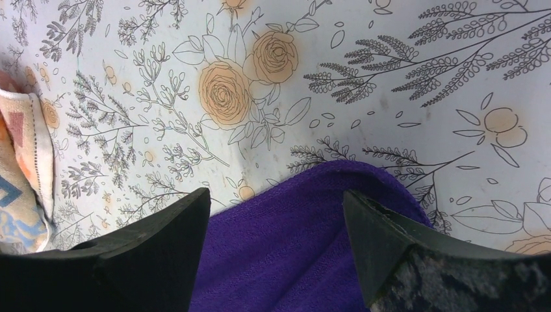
Can you measure the spot at pixel (x=296, y=112) to the spot at pixel (x=320, y=114) (centimetres)?
Answer:
1.3 cm
From the spot at pixel (x=152, y=292), how far is the spot at pixel (x=206, y=218)?
[1] 6.0 cm
[2] 2.9 cm
Answer:
[1]
Work out how far the spot at pixel (x=206, y=218) is from the camera's viewpoint.
[1] 24.0 cm
[2] 14.2 cm
Answer:
[2]
